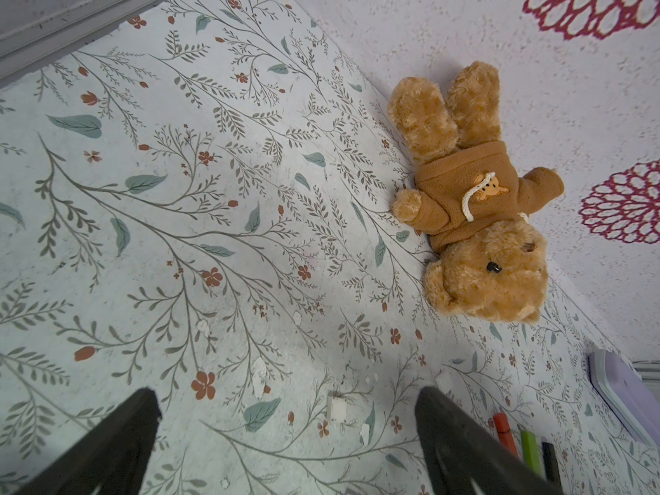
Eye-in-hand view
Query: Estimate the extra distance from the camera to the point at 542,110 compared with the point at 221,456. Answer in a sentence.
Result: The distance from the camera to the point at 542,110 exceeds that to the point at 221,456 by 10.5 in.
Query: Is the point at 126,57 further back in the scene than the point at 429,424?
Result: yep
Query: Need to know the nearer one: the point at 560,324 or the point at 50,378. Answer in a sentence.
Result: Comparing the point at 560,324 with the point at 50,378, the nearer to the camera is the point at 50,378.
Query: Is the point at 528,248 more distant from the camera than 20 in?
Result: nope
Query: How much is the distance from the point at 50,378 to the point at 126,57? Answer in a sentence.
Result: Measured in 3D, the distance from the point at 50,378 to the point at 126,57 is 10.2 in.
